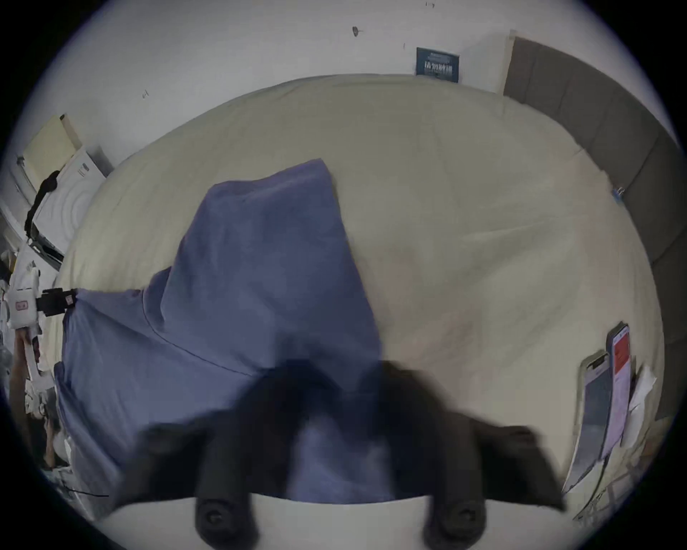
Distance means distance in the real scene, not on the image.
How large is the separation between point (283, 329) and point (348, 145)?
0.216 meters

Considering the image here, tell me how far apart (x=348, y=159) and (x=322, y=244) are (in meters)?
0.103

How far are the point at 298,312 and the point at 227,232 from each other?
0.124 meters

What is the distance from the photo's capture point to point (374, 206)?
166mm

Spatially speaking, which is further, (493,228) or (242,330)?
(242,330)

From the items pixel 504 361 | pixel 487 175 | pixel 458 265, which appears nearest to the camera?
pixel 504 361

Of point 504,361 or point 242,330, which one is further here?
point 242,330

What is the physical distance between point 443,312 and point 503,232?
97 millimetres

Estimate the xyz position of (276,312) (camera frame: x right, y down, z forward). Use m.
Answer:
(-0.060, 0.033, 0.173)

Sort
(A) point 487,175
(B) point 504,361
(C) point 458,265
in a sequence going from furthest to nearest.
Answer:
(A) point 487,175, (C) point 458,265, (B) point 504,361

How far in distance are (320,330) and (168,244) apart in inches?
8.54

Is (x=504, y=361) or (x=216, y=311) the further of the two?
(x=216, y=311)

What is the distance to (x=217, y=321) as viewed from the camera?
179 mm

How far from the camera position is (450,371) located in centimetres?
10.5

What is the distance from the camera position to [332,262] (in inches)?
7.13

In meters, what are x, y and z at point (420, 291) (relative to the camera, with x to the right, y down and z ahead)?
(0.051, 0.011, 0.129)

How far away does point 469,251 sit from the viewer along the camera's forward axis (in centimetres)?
13.6

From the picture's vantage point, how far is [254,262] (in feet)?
0.624

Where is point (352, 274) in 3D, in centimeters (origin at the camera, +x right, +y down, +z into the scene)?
(0.7, -0.1, 16.7)

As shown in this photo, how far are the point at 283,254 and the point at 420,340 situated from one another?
14.2cm

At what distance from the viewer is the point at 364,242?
0.152 meters

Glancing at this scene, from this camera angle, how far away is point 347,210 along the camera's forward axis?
0.561ft

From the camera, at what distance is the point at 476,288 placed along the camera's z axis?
124 mm
